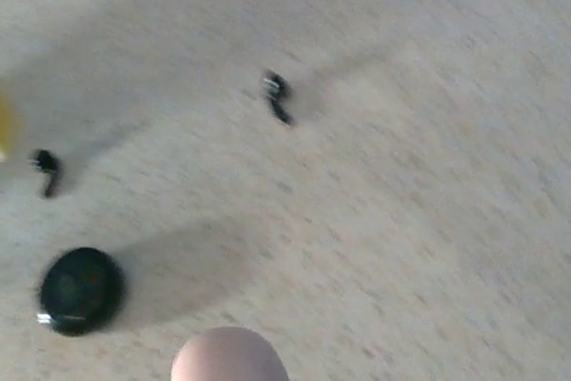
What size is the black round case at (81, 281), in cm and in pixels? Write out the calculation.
True span: about 4.6 cm
Edges: (81, 248), (81, 335)
Span in pixels = 335 - 248 = 87 px
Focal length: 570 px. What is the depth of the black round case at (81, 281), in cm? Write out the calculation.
Depth = focal length * true span / span in pixels = 570 * 4.6 / 87 = 30.1 cm
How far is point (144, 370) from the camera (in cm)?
28.6
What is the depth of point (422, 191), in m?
0.276
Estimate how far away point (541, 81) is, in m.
0.280
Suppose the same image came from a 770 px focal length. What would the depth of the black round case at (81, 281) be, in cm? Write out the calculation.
Depth = focal length * true span / span in pixels = 770 * 4.6 / 87 = 40.7 cm
